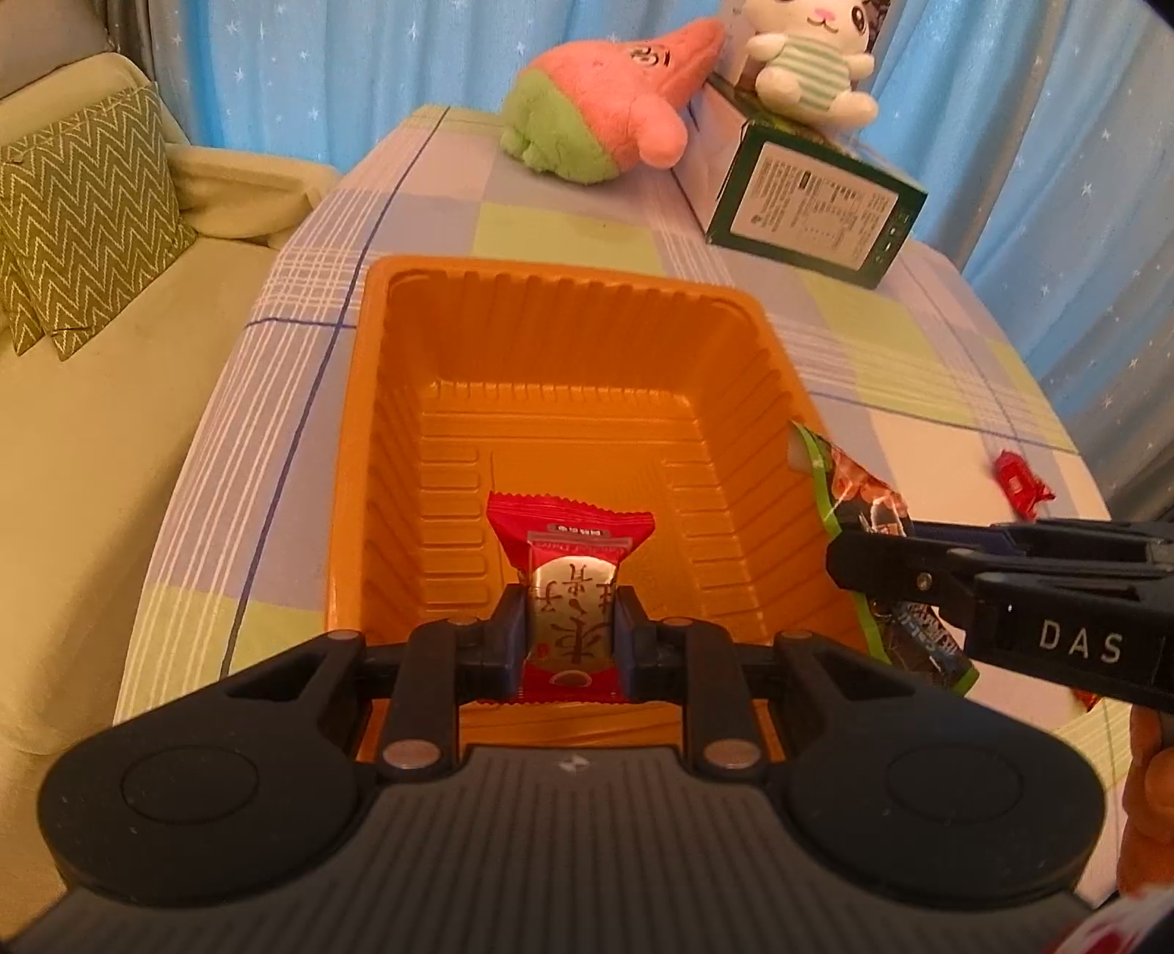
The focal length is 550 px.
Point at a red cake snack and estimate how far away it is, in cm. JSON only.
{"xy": [564, 548], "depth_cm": 14.6}
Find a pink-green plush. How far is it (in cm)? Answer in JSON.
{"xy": [588, 111], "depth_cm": 40.4}
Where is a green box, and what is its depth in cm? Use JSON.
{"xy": [768, 187], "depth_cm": 40.6}
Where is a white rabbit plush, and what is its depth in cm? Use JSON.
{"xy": [813, 44], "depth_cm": 32.8}
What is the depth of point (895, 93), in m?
0.575
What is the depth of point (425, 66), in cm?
69.6
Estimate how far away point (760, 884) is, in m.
0.039
